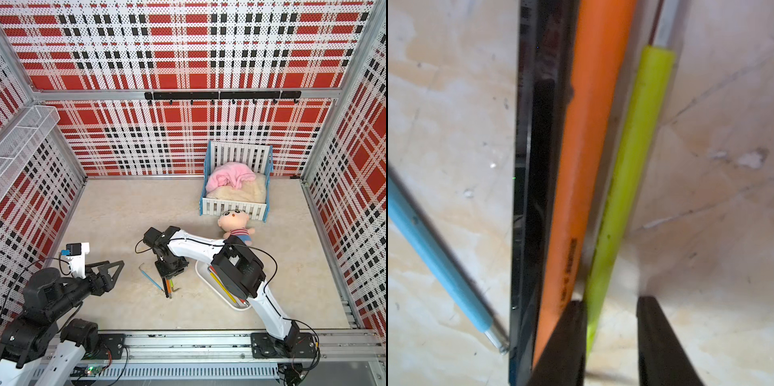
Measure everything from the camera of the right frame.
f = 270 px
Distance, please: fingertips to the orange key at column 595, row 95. 7.4 cm away.
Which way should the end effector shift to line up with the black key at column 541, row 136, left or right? Going by the photo, left.
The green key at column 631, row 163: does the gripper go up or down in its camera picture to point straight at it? Needs to go up.
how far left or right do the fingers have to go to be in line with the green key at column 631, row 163 Something like 0.6 cm to the right.
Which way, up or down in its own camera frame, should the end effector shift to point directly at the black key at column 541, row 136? The gripper should go up.
